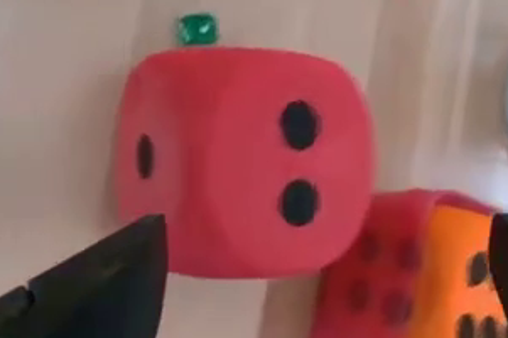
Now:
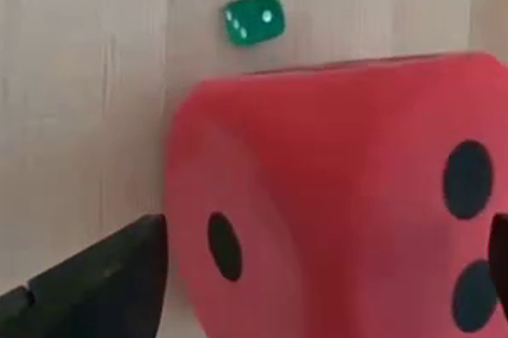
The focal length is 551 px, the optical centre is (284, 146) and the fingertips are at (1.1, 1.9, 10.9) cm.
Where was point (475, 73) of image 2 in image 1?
[312, 63]
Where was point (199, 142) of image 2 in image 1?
[143, 90]
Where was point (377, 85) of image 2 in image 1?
[246, 56]
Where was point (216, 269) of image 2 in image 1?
[136, 170]
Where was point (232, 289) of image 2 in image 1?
[144, 184]
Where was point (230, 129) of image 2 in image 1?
[160, 74]
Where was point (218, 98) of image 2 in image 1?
[156, 62]
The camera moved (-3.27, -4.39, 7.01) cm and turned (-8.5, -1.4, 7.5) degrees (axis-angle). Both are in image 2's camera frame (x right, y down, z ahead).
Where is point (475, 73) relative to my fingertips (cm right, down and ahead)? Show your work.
In image 1: (312, 63)
Lens distortion: small
Corrected for the turn = (312, 63) rotated by (8.5, 1.4, -7.5) degrees = (310, -27)
Disparity in x = 310 - 475 = -165 px
Pixels from centre = 310 - 284 = 26 px
Depth = (focal length · move right - pixels from centre · move ahead) / disparity = (551 · (-3.27) - 26 · 7.01) / (-165) = (-1801.77 - 182.26) / (-165) = -1984.03 / (-165) = 12.0 cm
Right of the camera = (x - centre x) · depth / focal length = (475 - 284) · 12.0 / 551 = 4.2 cm
Down from the camera = (y - centre y) · depth / focal length = (73 - 146) · 12.0 / 551 = -1.6 cm
Offset = (right, down, depth) - fingertips = (4.2, -1.6, 12.0) - (1.1, 1.9, 10.9) = (3.1, -3.5, 1.1) cm
Between the fingers? no
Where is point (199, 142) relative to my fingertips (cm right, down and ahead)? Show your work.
In image 1: (143, 90)
Lens distortion: small
Corrected for the turn = (143, 90) rotated by (8.5, 1.4, -7.5) degrees = (142, 25)
Disparity in y = 25 - 142 = -117 px
Pixels from centre = 25 - 146 = -121 px
Depth = (focal length · move down - pixels from centre · move ahead) / disparity = (551 · (-4.39) - (-121) · 7.01) / (-117) = (-2418.89 - (-848.21)) / (-117) = -1570.68 / (-117) = 13.4 cm
Right of the camera = (x - centre x) · depth / focal length = (199 - 284) · 13.4 / 551 = -2.1 cm
Down from the camera = (y - centre y) · depth / focal length = (142 - 146) · 13.4 / 551 = -0.1 cm
Offset = (right, down, depth) - fingertips = (-2.1, -0.1, 13.4) - (1.1, 1.9, 10.9) = (-3.2, -2.0, 2.5) cm
Between the fingers? no
